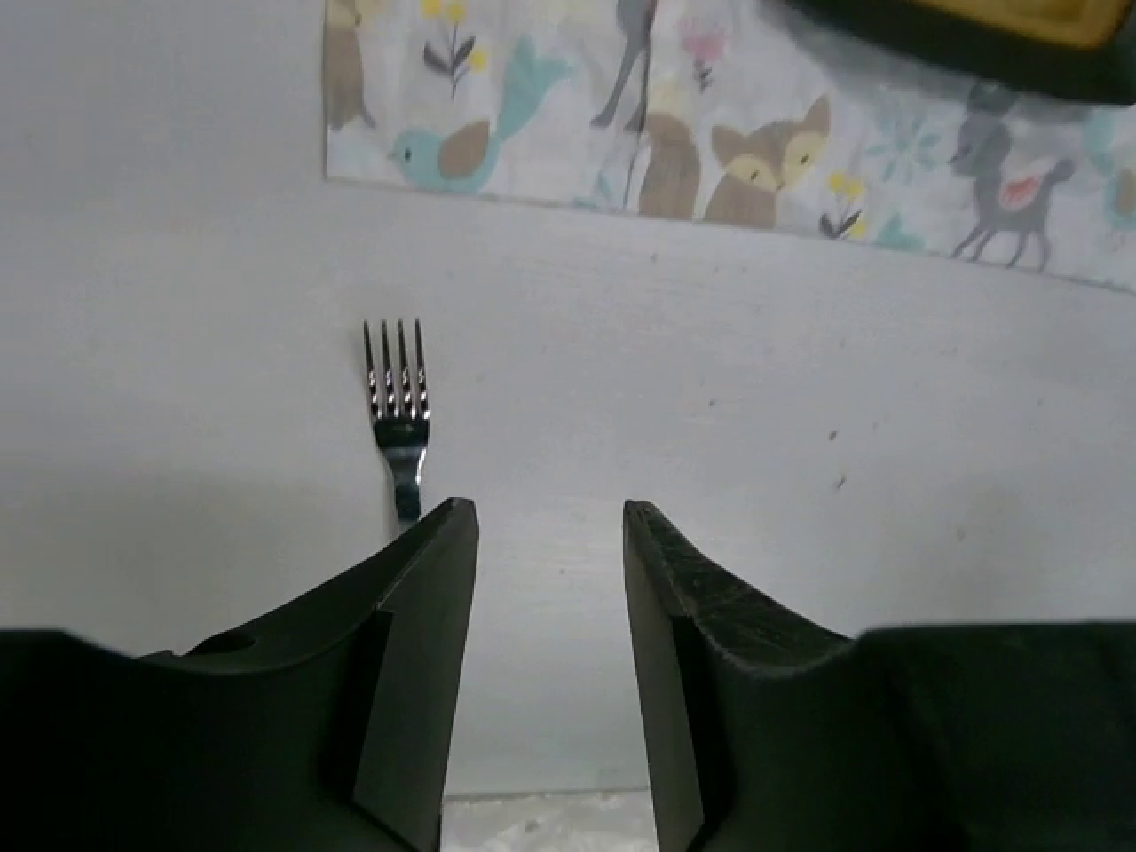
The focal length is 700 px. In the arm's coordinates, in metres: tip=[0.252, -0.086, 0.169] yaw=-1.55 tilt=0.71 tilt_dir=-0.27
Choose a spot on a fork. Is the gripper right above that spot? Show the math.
Fork: pixel (400, 409)
Going straight down, the gripper lands at: (471, 398)
Error right in the image ≈ -0.030 m
Error up in the image ≈ -0.003 m
Image right, in the arm's axes = (cos(yaw), sin(yaw)) = (cos(-1.55), sin(-1.55)) = (0.021, -1.000)
Image up, in the arm's axes = (-sin(yaw), cos(yaw)) = (1.000, 0.021)
Move = error right · image right + error up · image up = -0.030 · (0.021, -1.000) + (-0.003) · (1.000, 0.021) = (-0.004, 0.030) m
Goal = tip + move = (0.252, -0.086) + (-0.004, 0.030) = (0.248, -0.056) m
Length of the move = √((-0.004)² + 0.030²) = 0.030 m
Lined up (within 0.02 m)? 0.030 ≥ 0.02, so no
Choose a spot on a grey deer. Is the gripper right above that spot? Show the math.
Grey deer: pixel (1012, 203)
Going straight down, the gripper lands at: (471, 398)
Error right in the image ≈ 0.270 m
Error up in the image ≈ 0.085 m
Image right, in the arm's axes = (cos(yaw), sin(yaw)) = (cos(-1.55), sin(-1.55)) = (0.021, -1.000)
Image up, in the arm's axes = (-sin(yaw), cos(yaw)) = (1.000, 0.021)
Move = error right · image right + error up · image up = 0.270 · (0.021, -1.000) + 0.085 · (1.000, 0.021) = (0.091, -0.268) m
Goal = tip + move = (0.252, -0.086) + (0.091, -0.268) = (0.343, -0.354) m
Length of the move = √(0.091² + (-0.268)²) = 0.283 m
Lined up (within 0.02 m)? 0.283 ≥ 0.02, so no
